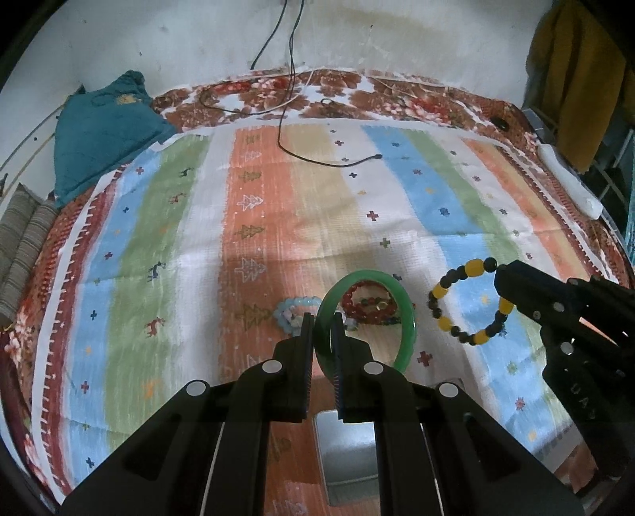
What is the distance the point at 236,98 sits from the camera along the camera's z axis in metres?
0.601

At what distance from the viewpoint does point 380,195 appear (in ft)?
1.327

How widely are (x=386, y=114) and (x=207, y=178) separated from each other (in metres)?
0.546

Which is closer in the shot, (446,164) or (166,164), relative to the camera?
(166,164)

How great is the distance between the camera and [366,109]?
2.043ft

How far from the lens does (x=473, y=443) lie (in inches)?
1.74

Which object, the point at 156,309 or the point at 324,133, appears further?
the point at 324,133

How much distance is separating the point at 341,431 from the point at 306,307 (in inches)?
5.84

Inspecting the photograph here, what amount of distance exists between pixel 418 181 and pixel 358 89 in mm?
483

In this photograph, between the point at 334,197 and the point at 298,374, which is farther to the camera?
the point at 334,197

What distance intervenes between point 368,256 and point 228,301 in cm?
19.3

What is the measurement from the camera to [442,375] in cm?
24.1

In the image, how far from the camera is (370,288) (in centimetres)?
30.8

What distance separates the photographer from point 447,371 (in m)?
0.243

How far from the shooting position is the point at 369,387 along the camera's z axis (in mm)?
71

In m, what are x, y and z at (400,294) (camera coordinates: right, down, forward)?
(0.042, 0.018, 0.126)

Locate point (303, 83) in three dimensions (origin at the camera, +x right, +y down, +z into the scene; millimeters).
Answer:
(-60, -597, 660)
